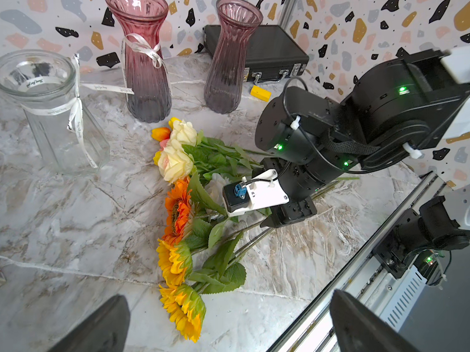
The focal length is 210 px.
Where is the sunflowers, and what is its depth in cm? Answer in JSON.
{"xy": [177, 213], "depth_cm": 34.0}
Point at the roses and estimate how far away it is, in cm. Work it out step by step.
Position in the image: (176, 162)
Edges: (163, 148), (182, 177)
Apparent span = sqrt((182 - 163)**2 + (177 - 148)**2) = 35 px
True span ~ 6.0 cm
Distance = focal length * true span / apparent span = 210 * 6.0 / 35 = 36.0 cm
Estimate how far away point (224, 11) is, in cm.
43.7
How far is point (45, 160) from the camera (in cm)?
36.9
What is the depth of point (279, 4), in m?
0.80
